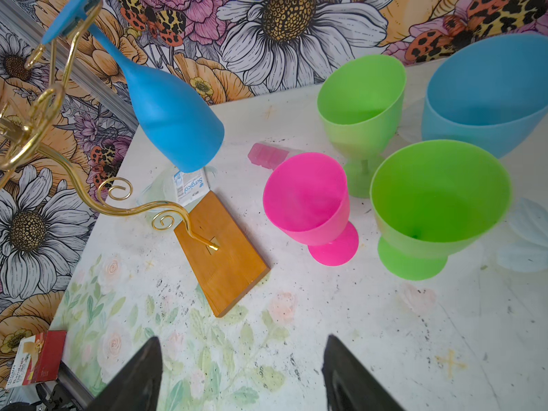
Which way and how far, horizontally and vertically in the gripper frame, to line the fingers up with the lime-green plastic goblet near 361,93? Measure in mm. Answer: 140 to the right, 86 up
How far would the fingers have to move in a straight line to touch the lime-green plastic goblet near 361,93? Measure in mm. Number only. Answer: 296
